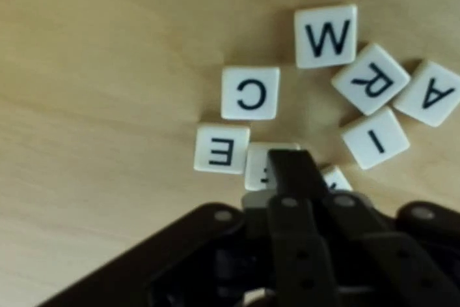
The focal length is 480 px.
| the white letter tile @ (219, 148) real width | 1.8 cm. |
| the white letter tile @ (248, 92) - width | 1.8 cm. |
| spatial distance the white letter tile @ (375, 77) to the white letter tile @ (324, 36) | 2.2 cm. |
